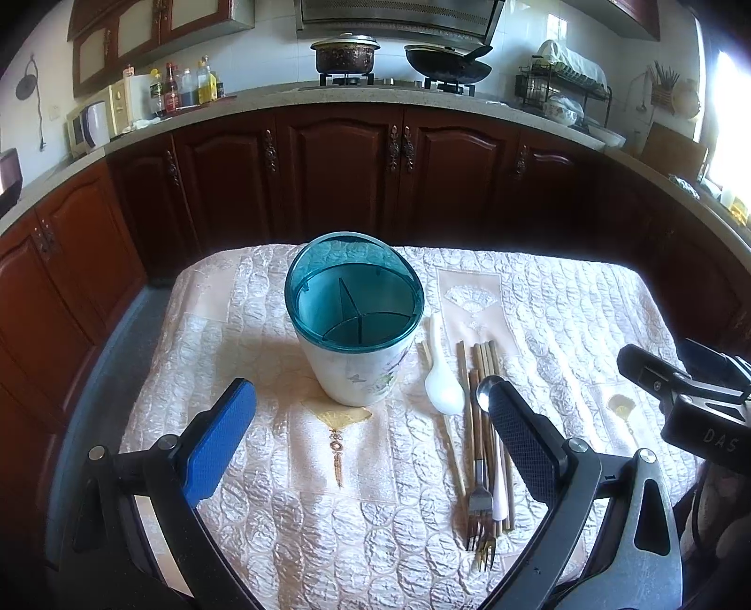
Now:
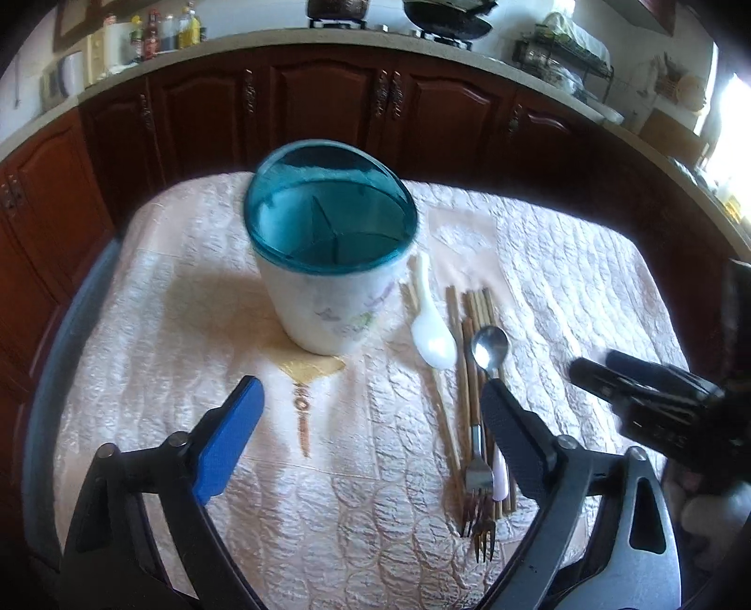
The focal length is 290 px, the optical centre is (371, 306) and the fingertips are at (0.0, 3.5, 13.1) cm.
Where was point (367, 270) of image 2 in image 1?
[385, 347]
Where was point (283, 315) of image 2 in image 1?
[320, 375]
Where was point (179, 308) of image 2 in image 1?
[228, 368]
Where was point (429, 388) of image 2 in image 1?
[440, 431]
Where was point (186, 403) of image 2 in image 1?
[240, 446]
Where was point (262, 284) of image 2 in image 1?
[300, 347]
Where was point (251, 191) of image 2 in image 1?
[290, 277]
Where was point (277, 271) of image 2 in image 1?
[314, 347]
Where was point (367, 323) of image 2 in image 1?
[388, 381]
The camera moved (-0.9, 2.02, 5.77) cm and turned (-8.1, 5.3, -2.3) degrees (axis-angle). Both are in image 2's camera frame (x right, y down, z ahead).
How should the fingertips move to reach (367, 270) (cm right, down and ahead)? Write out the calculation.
Match in image 1: (385, 347)
Lens distortion: small
Corrected for the turn = (385, 347) rotated by (8.1, -5.3, 2.3) degrees = (357, 306)
Parallax in y = 306 − 270 = 36 px
Pixels from centre = 306 − 306 = 0 px
Depth = (focal length × move down − pixels from centre × move ahead) / parallax = (290 × 2.02 − 0 × 5.77) / 36 = (585.8 − 0) / 36 = 585.8 / 36 = 16.3 cm
Right of the camera = (x − centre x) × depth / focal length = (367 − 371) × 16.3 / 290 = -0.2 cm
Down from the camera = (y − centre y) × depth / focal length = (270 − 306) × 16.3 / 290 = -2.0 cm
From the fingertips = (right, down, depth) − fingertips = (-0.2, -2.0, 16.3) − (0.0, 3.5, 13.1) = (-0.2, -5.5, 3.2) cm
Between the fingers? no
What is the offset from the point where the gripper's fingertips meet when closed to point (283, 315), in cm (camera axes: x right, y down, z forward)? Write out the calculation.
Match in image 1: (320, 375)
Lens distortion: too large to triangulate
Depth by eye ≈ 21.2 cm
Right of the camera ≈ -6.6 cm
Down from the camera ≈ 0.6 cm
From the fingertips = (right, down, depth) − fingertips = (-6.6, 0.6, 21.2) − (0.0, 3.5, 13.1) = (-6.6, -2.9, 8.1) cm
Between the fingers? no
